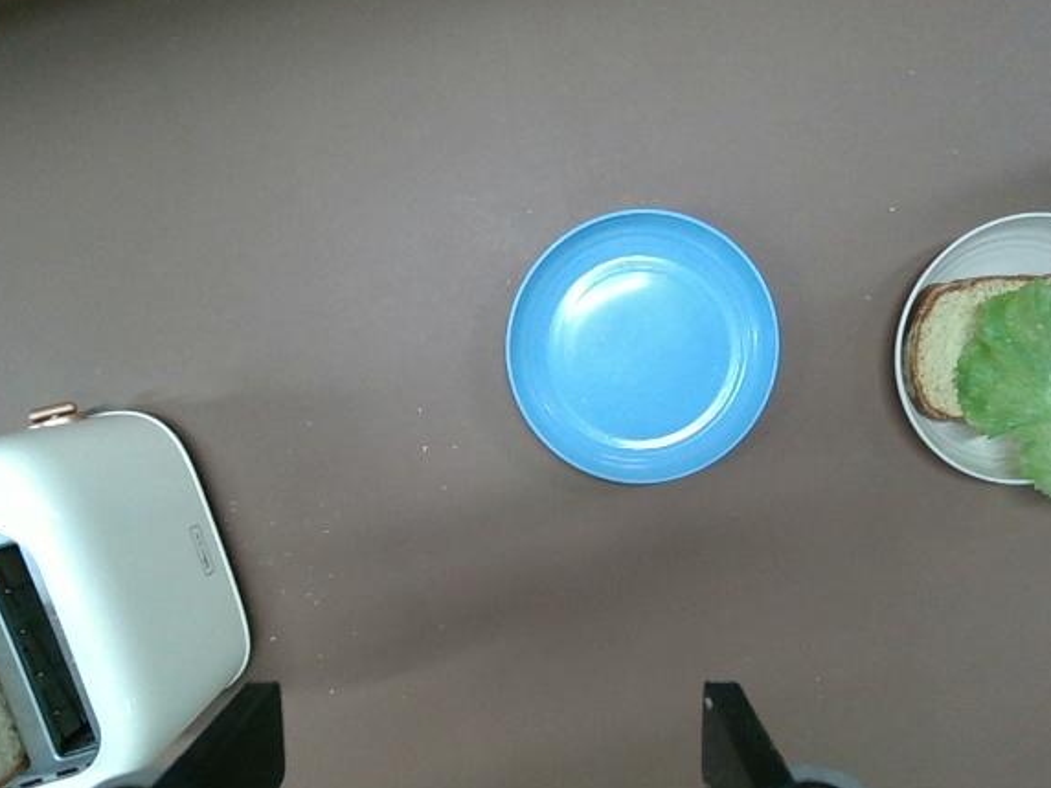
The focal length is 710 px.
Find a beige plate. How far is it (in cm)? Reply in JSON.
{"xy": [994, 254], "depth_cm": 52.5}
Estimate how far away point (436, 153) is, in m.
0.523
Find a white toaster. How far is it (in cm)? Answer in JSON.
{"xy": [113, 566], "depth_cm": 41.6}
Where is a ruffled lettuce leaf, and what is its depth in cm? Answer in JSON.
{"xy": [1035, 353], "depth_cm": 48.9}
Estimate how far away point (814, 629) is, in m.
0.565
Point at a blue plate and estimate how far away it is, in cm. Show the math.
Pixel: (642, 346)
Edges: (643, 210), (643, 484)
Size in the image = 484 − 210 = 274 px
True size ≈ 20.0 cm
Distance from the camera = focal length × true size / size in the image = 710 × 20.0 / 274 = 51.8 cm
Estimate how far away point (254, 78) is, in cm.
51.7
